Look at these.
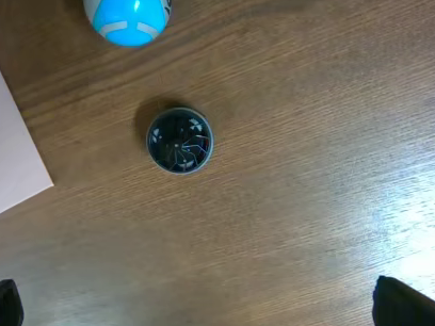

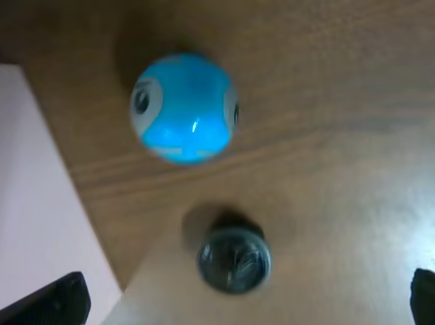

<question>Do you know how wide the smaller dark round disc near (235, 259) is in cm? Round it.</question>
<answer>Approx. 5 cm.</answer>
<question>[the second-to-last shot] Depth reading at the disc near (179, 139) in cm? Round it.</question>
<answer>Approx. 27 cm.</answer>
